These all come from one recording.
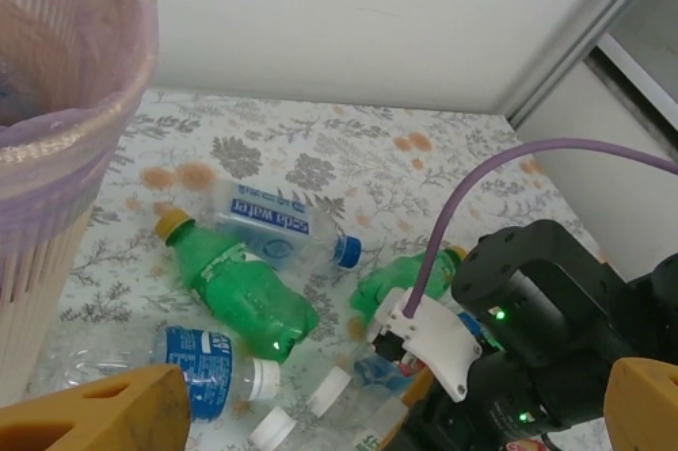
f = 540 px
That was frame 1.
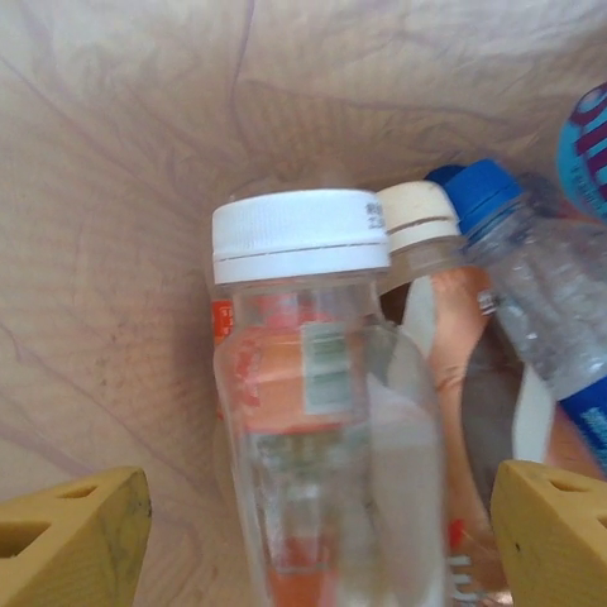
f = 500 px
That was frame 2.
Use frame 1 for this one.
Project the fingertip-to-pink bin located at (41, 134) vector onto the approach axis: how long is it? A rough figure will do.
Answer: Roughly 67 mm.
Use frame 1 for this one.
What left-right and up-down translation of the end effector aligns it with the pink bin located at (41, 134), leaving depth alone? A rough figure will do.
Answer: Left 97 mm, up 23 mm.
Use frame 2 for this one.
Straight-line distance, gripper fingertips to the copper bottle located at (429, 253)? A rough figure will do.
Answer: Roughly 67 mm.
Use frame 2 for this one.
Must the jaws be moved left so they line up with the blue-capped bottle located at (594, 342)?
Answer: No.
